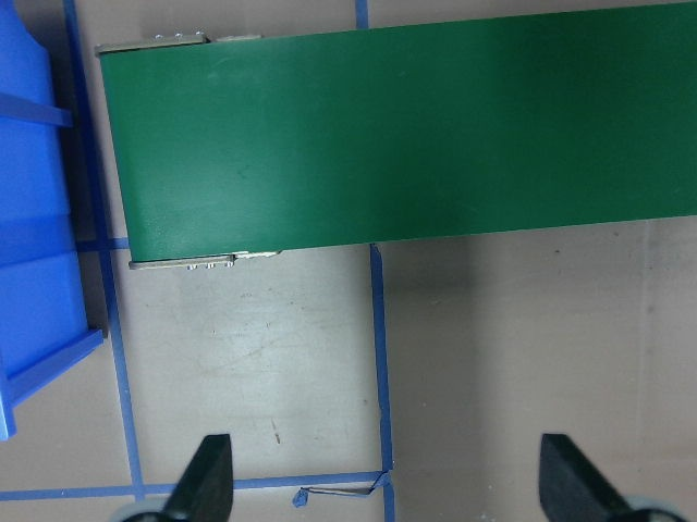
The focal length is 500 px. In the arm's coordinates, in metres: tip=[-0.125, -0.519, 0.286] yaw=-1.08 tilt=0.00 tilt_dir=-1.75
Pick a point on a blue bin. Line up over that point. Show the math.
Blue bin: pixel (45, 334)
Spot straight below the gripper: (366, 289)
Offset right in the picture ≈ -0.249 m
Offset up in the picture ≈ -0.018 m
Picture right, in the arm's axes = (cos(yaw), sin(yaw)) = (cos(-1.08), sin(-1.08)) = (0.471, -0.882)
Picture up, in the arm's axes = (-sin(yaw), cos(yaw)) = (0.882, 0.471)
Move = offset right × picture right + offset up × picture up = -0.249 × (0.471, -0.882) + (-0.018) × (0.882, 0.471) = (-0.133, 0.211) m
New position = tip + move = (-0.125, -0.519) + (-0.133, 0.211) = (-0.258, -0.308) m
Distance to move = √((-0.133)² + 0.211²) = 0.249 m
Already lined up (within 0.02 m)? 0.249 ≥ 0.02, so no
